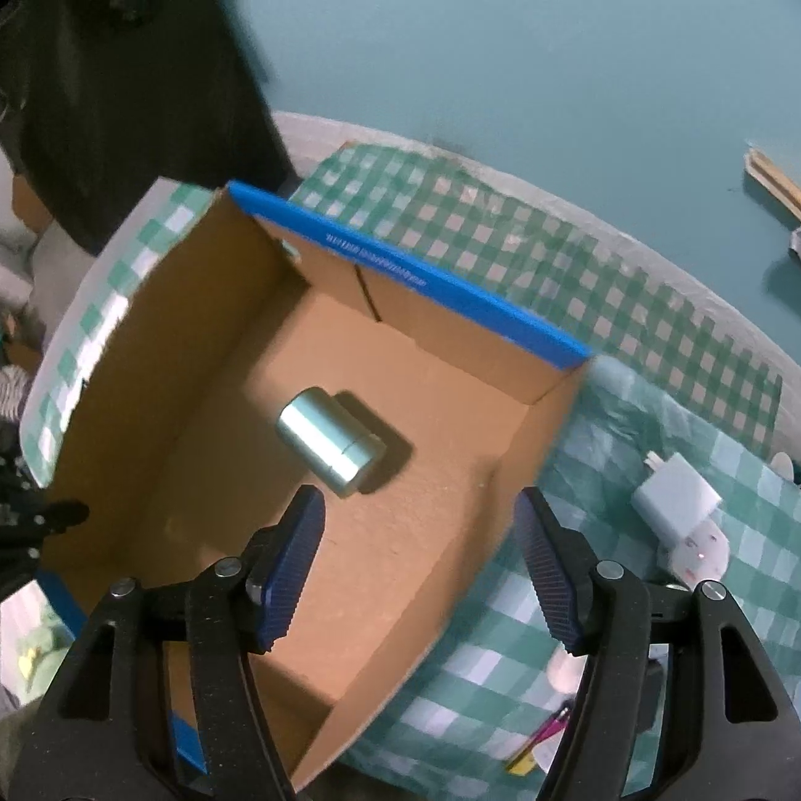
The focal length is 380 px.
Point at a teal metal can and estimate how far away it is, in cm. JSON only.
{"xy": [333, 443], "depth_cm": 21.5}
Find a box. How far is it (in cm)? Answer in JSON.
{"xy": [268, 301], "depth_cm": 28.4}
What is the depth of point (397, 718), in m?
0.209
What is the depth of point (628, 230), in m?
0.586
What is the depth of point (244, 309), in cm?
26.4
